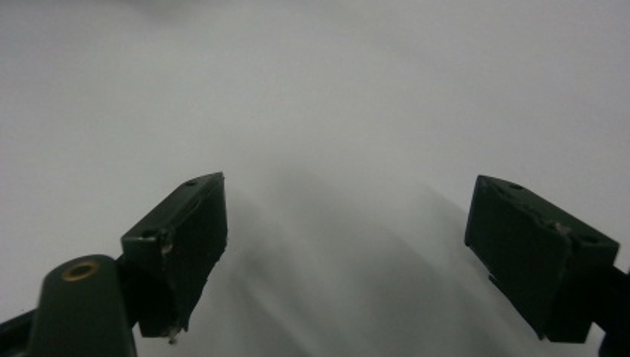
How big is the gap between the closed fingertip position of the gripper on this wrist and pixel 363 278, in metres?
0.03

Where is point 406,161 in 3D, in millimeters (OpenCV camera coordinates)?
(41, -8, 145)

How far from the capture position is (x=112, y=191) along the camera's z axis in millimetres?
127

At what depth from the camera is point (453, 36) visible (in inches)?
7.90

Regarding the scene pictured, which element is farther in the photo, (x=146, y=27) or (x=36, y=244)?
(x=146, y=27)

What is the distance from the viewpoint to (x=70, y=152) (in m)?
0.14

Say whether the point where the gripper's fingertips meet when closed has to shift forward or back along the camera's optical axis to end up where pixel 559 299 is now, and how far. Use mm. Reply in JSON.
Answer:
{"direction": "back", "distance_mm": 45}

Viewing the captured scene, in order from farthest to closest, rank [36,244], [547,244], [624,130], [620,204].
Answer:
[624,130], [620,204], [36,244], [547,244]

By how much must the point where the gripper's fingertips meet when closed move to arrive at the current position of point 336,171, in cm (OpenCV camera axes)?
(0.1, -0.9, 2.7)

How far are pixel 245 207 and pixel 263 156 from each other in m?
0.03

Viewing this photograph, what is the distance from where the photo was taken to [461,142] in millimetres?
153

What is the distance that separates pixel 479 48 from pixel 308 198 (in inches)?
5.88

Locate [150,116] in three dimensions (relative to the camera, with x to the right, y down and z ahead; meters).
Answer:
(-0.076, -0.028, 0.149)

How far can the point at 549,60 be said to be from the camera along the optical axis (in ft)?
0.64

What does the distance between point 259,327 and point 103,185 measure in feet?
0.28

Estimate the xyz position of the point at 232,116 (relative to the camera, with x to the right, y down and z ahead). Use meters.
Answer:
(-0.039, -0.029, 0.152)

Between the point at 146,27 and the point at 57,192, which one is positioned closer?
the point at 57,192

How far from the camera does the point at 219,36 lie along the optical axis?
184 mm

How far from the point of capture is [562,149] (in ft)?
0.51

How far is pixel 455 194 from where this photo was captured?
137mm

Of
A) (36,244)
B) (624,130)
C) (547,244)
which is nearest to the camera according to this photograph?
(547,244)

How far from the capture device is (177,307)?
0.220 feet

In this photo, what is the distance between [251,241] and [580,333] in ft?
0.31

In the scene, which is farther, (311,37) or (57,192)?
(311,37)

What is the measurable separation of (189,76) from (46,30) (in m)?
0.09

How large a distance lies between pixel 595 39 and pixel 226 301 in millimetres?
269

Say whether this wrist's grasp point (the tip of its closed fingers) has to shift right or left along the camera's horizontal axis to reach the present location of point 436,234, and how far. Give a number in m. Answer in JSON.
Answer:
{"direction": "right", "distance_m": 0.039}
